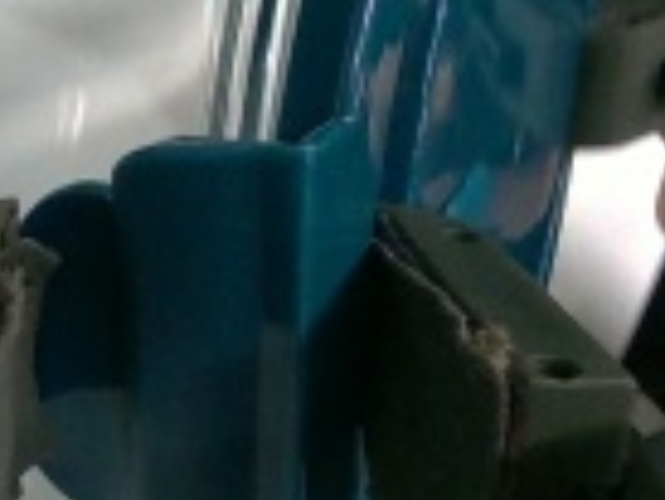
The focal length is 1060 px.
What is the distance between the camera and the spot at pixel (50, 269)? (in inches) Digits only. 4
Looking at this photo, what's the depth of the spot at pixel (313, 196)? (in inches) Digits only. 4
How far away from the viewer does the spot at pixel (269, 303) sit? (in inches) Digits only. 4
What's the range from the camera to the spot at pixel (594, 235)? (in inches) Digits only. 18
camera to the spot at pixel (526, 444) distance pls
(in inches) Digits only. 3
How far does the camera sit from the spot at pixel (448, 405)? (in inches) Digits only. 3
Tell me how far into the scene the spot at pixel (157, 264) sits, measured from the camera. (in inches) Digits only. 4
